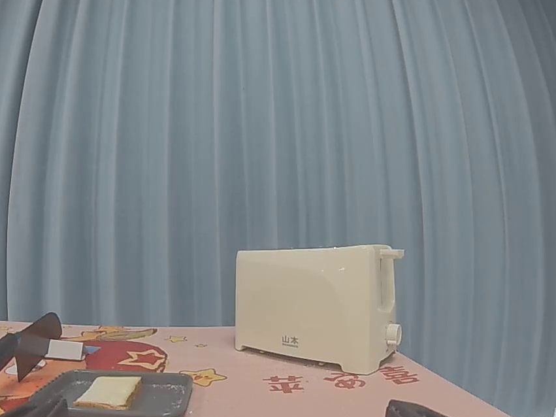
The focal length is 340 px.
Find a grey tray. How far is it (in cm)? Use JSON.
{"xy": [161, 399], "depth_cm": 33.2}
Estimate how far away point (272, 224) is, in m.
1.209
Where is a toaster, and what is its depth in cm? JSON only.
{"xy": [323, 305], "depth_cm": 42.8}
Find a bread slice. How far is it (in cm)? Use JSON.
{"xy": [109, 392], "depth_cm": 32.6}
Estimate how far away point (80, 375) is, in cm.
38.0
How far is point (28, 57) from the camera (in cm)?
126.0
